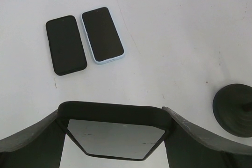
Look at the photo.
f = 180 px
Determine whether the light-blue-cased phone located at (103, 35) is narrower than 5.3 centimeters.
nope
I need the actual distance from the light-blue-cased phone located at (103, 35) to the black phone located at (116, 137), not the on-screen one. Report lengths in cm.
33.8 centimeters
Need depth of the light-blue-cased phone located at (103, 35) from the camera. Report lengths in cm.
43.4 centimeters
From this vantage point, how far off is the black phone located at (116, 137) in cm?
13.6 centimeters
